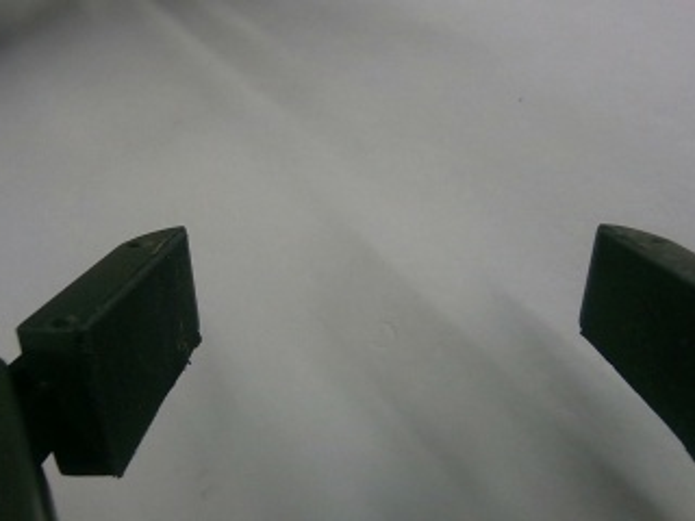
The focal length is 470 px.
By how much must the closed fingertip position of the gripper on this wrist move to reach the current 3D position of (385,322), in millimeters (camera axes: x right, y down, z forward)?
(0, 11, 21)

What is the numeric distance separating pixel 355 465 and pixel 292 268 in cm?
6.1

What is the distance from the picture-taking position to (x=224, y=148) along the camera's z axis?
0.18 meters

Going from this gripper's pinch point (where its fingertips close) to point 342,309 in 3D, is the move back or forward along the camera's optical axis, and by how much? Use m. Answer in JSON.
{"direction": "forward", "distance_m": 0.026}

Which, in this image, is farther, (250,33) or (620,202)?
(250,33)

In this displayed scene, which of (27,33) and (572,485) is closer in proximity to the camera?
(572,485)

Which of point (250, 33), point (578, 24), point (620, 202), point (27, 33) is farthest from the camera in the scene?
point (27, 33)

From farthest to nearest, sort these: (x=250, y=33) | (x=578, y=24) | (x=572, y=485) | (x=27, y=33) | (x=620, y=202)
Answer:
1. (x=27, y=33)
2. (x=250, y=33)
3. (x=578, y=24)
4. (x=620, y=202)
5. (x=572, y=485)

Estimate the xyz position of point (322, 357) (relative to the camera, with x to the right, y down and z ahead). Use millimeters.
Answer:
(-7, 27, 133)

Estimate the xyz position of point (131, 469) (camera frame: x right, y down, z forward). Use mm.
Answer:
(-60, 58, 131)

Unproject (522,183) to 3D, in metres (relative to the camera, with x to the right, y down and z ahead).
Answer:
(0.053, -0.023, 0.142)

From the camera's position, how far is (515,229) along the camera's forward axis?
13.6cm

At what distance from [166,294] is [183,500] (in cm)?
6.8

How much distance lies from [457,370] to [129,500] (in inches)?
3.73

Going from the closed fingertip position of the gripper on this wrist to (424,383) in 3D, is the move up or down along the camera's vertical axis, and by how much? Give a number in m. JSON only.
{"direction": "down", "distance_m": 0.026}

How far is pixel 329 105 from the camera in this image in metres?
0.17

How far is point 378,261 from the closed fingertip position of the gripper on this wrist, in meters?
0.03

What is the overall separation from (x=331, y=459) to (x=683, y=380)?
81 mm

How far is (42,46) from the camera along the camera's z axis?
0.24 metres

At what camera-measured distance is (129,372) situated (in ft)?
0.24

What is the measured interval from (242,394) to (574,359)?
0.09 meters

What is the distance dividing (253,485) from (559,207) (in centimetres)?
11.4

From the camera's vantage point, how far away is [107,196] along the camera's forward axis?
0.593 feet

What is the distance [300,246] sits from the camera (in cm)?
15.1

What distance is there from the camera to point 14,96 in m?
0.23

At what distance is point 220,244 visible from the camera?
158mm

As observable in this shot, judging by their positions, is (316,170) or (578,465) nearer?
(578,465)
